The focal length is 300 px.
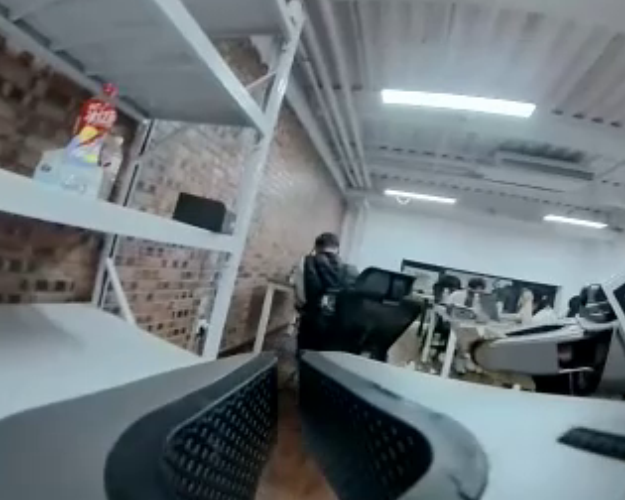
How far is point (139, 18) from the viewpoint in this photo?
0.46m

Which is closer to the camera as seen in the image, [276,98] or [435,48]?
[276,98]

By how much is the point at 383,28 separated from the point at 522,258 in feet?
16.74

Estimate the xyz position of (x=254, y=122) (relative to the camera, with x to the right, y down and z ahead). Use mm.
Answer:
(-181, -401, 878)

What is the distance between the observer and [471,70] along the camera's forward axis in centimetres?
243.0

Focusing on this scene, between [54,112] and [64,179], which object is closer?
[64,179]

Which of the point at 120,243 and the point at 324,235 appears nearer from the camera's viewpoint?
the point at 120,243

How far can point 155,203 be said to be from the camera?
138.2 cm

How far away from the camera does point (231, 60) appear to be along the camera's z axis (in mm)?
1647

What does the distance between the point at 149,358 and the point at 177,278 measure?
92.1 cm

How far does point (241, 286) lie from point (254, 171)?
1705 mm

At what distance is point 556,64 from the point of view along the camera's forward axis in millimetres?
1962

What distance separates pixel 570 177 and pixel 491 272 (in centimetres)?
246.0

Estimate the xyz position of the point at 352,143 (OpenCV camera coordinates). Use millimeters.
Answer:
(594, -1541, 4194)

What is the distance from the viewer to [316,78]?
2.52 meters

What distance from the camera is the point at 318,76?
8.252 ft

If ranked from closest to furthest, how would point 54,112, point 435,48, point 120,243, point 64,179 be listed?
point 64,179
point 54,112
point 120,243
point 435,48

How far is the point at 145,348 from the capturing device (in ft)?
2.97

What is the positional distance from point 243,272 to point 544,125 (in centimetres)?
356.3

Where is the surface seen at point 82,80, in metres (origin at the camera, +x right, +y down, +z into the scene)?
(-0.812, -0.569, 0.779)

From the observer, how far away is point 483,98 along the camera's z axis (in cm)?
191.9

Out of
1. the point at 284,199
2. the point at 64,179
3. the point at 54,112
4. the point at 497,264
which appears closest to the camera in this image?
the point at 64,179

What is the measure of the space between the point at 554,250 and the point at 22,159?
7134 millimetres
